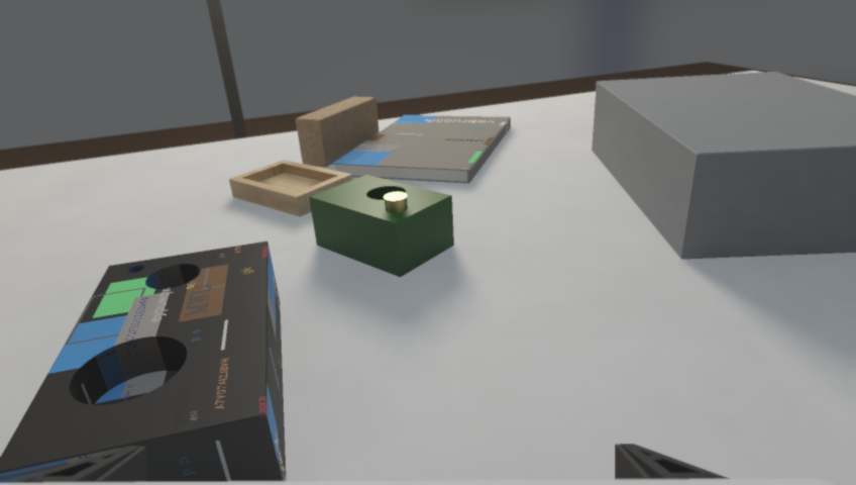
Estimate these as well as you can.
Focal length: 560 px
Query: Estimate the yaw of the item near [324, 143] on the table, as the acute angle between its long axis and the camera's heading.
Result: 28°.
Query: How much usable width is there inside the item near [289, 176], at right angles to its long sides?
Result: 5 cm.
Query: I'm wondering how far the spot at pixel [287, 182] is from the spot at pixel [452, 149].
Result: 17 cm.
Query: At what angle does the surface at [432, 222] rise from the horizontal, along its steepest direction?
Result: 90°.
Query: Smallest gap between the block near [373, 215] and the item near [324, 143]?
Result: 16 cm.
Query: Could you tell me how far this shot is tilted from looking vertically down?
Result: 64°.
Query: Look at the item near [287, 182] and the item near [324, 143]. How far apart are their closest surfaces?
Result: 4 cm.
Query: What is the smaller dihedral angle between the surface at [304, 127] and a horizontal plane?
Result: 90°.
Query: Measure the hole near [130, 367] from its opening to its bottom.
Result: 2 cm.
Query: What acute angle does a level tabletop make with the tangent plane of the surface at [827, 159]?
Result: 90°.
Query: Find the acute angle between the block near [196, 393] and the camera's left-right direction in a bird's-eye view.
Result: 76°.
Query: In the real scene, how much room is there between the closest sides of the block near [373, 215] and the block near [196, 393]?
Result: 6 cm.
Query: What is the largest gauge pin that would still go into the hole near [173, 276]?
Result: 3 cm.
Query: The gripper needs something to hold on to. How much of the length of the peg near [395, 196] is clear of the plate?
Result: 1 cm.
